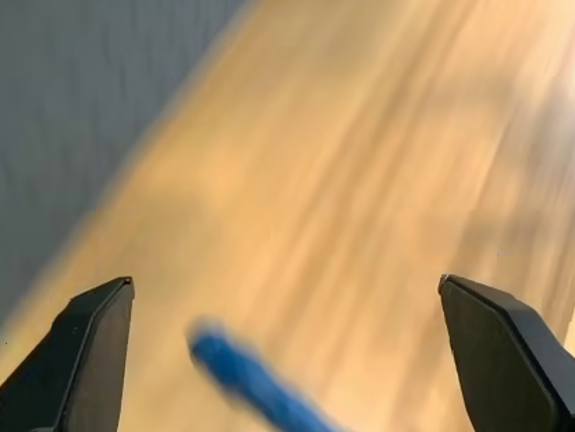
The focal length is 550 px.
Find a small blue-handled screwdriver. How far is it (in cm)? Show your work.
Pixel: (233, 364)
Endpoints: (281, 431), (307, 400)
Apparent size = sqrt((307 - 281)^2 + (431 - 400)^2) = 40 px
Physical size: about 1.6 cm
Distance from the camera = focal length * physical size / apparent size = 550 * 1.6 / 40 = 22.0 cm
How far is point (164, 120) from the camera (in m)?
0.309
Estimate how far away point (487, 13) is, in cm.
33.6
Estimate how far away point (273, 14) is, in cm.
35.2
